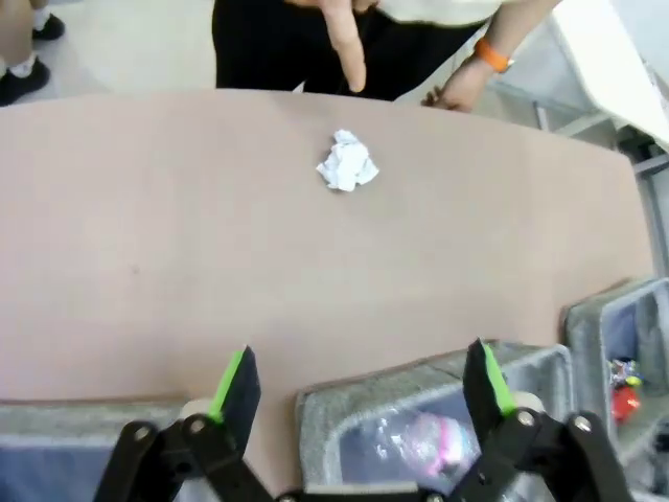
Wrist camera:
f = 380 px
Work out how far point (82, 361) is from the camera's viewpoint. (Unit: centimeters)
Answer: 25.3 cm
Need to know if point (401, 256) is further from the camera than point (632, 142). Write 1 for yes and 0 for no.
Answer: 0
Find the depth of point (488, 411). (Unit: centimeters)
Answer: 10.4 cm
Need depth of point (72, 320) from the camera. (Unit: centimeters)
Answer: 25.6 cm
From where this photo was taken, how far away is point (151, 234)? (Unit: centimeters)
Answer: 29.2 cm
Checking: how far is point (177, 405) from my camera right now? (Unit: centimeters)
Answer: 26.7 cm
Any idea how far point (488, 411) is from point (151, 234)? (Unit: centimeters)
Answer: 28.4 cm
